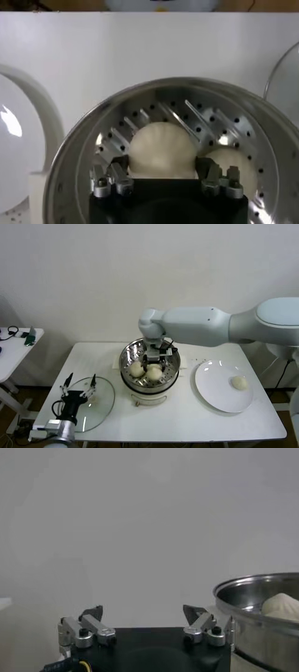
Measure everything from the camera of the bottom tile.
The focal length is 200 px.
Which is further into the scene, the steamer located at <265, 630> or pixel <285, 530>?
pixel <285, 530>
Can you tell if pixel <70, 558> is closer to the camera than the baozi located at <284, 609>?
no
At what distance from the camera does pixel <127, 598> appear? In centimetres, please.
66.5 centimetres
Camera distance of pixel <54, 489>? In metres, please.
0.620 metres
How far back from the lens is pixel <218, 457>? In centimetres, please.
62.7 centimetres
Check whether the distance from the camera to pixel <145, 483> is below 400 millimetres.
no
